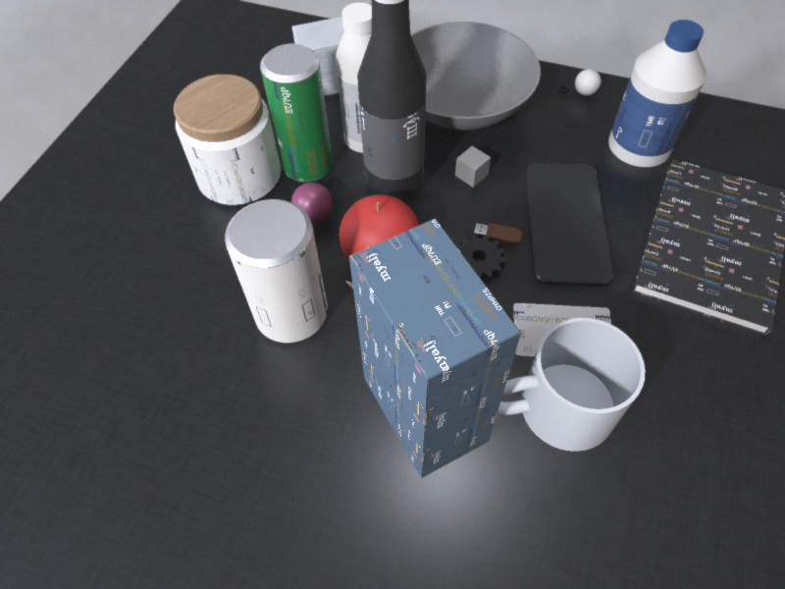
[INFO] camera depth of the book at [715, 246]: 23.9 inches
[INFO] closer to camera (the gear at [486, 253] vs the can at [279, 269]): the can
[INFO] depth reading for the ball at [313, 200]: 24.2 inches
